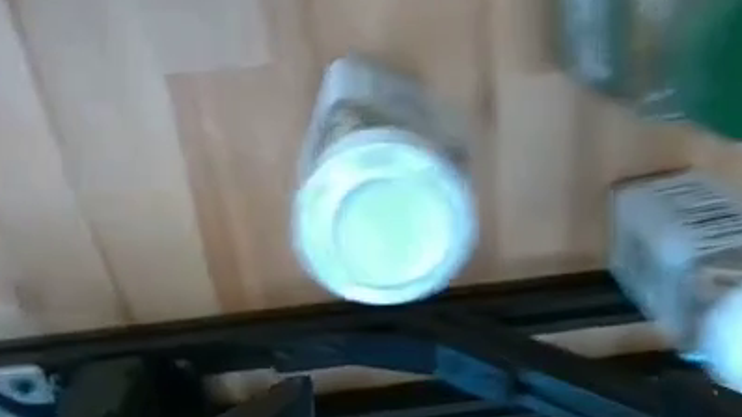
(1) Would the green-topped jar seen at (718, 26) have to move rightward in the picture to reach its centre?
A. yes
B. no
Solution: B. no
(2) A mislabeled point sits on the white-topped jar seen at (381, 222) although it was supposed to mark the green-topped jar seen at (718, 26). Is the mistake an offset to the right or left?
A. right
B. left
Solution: B. left
